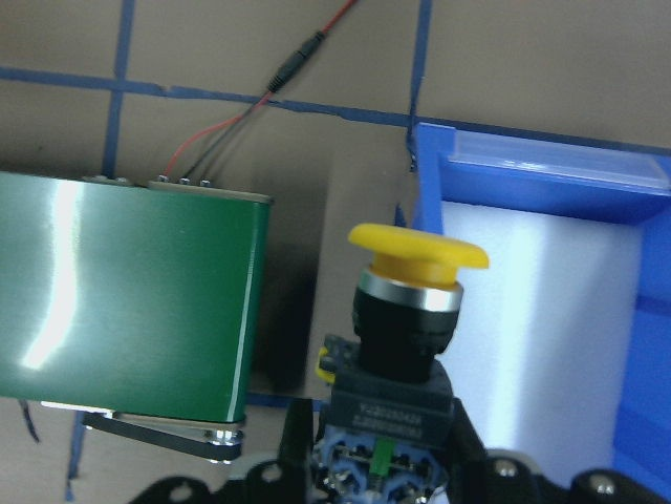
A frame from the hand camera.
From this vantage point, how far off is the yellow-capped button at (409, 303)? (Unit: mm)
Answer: About 129 millimetres.
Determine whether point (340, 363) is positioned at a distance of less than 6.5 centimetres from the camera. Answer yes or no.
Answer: no
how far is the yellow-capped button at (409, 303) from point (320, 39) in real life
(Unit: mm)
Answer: ~318 millimetres
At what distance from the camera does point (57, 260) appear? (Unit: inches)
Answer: It's 12.7 inches away.
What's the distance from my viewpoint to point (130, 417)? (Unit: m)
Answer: Maybe 0.324 metres.
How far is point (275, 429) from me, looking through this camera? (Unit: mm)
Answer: 400 millimetres, roughly.
